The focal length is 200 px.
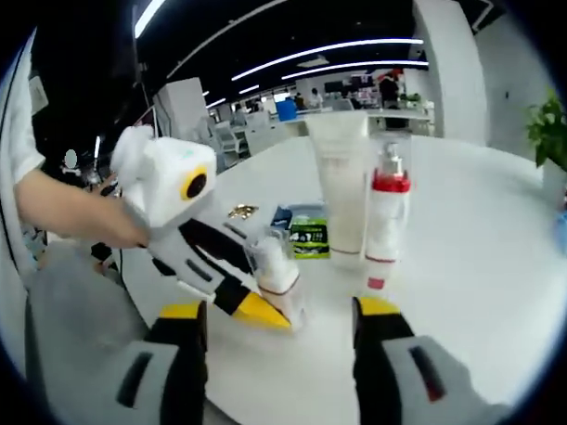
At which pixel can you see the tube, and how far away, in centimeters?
(341,187), 18.1 centimeters

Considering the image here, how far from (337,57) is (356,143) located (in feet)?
18.89

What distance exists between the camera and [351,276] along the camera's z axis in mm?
224

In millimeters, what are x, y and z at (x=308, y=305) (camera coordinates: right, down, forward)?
(29, 107, 203)

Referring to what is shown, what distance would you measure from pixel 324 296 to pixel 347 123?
0.19m

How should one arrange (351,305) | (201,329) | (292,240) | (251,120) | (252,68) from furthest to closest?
(252,68), (251,120), (292,240), (351,305), (201,329)

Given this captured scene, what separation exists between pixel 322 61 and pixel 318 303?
5876mm

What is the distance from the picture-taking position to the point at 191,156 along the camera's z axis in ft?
0.40

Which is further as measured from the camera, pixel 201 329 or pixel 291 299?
pixel 291 299

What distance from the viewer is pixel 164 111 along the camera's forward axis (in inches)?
132.84

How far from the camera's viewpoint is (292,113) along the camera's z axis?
9.042 ft

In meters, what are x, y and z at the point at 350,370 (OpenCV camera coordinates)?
(0.062, 0.144, 0.125)

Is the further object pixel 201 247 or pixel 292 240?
pixel 292 240

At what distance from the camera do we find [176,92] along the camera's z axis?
11.197 feet

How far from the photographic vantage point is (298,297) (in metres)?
0.14

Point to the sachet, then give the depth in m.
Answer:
(309, 236), 0.312 m

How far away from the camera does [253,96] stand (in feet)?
16.56

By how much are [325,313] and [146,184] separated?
0.21 meters

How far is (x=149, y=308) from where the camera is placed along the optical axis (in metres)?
0.23
